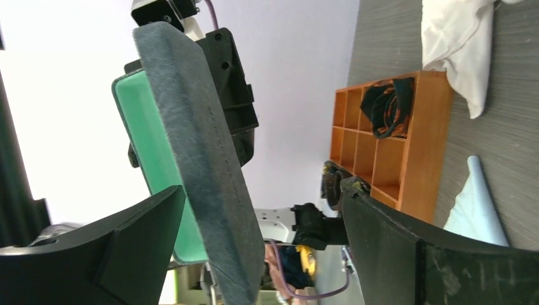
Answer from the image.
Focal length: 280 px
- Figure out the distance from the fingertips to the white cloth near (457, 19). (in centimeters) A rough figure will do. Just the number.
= 33
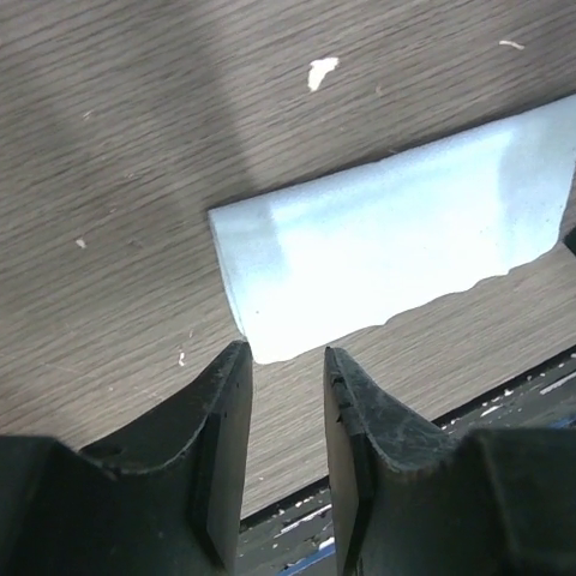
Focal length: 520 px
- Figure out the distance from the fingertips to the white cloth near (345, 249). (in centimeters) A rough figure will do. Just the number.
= 5
